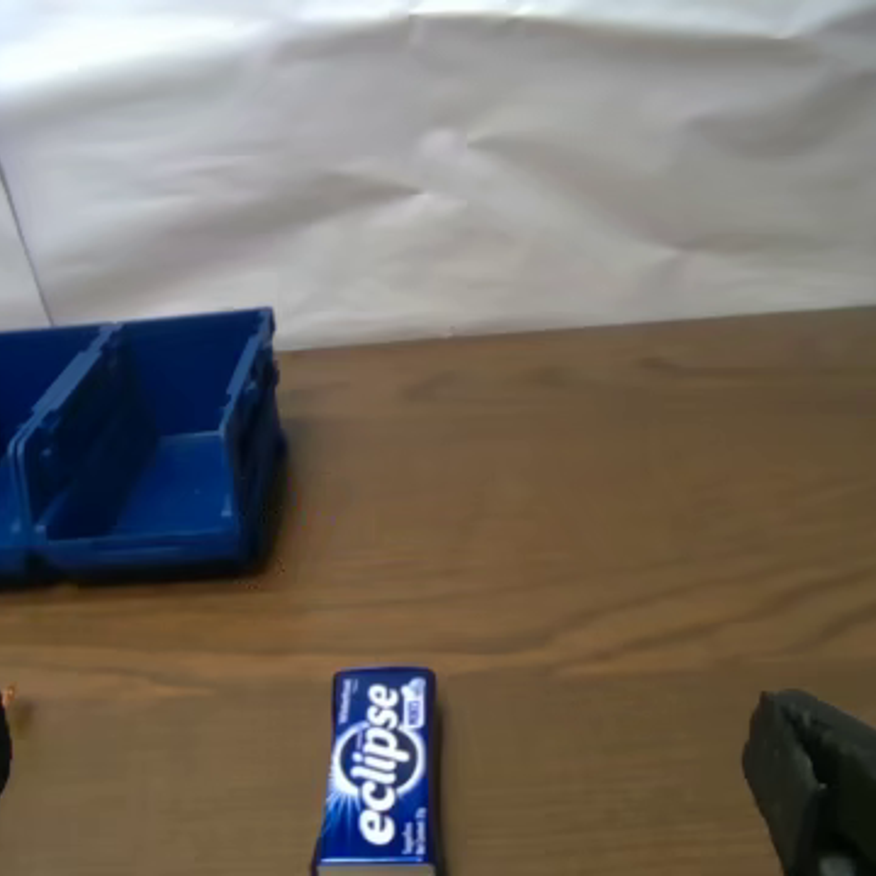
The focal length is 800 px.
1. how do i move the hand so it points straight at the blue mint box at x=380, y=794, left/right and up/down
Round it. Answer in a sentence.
Getting the TCP in line with the blue mint box at x=380, y=794 takes 0 cm left and 15 cm down.
